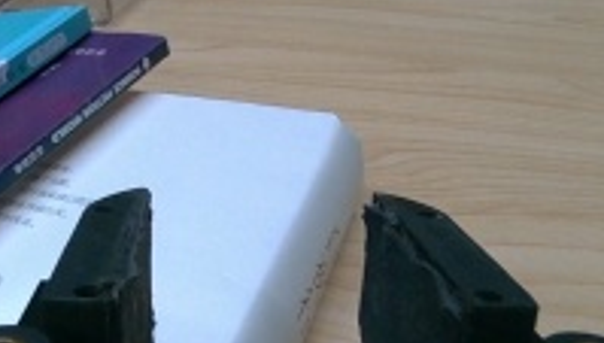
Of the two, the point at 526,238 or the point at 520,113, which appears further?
the point at 520,113

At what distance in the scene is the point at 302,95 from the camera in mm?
305

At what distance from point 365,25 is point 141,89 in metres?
0.123

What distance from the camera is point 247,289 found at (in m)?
0.159

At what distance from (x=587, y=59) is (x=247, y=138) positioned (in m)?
0.187

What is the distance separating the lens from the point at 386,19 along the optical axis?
36.4 centimetres

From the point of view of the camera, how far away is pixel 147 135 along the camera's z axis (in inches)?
8.31

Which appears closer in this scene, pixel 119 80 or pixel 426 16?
pixel 119 80

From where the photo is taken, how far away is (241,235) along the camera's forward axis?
174 millimetres

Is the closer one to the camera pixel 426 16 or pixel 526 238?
pixel 526 238

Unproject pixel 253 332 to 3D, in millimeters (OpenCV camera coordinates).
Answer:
(-12, 38, 152)

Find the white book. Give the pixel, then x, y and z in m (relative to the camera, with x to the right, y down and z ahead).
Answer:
(201, 256), at (-0.026, 0.022, 0.167)

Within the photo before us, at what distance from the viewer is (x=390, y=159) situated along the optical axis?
26.5 cm

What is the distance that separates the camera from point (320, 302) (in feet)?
0.631

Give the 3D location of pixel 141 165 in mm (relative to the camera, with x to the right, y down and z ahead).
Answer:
(-50, -2, 198)

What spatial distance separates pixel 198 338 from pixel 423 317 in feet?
0.255

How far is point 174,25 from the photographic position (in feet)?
1.213

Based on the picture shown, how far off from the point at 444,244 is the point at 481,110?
21.5 cm
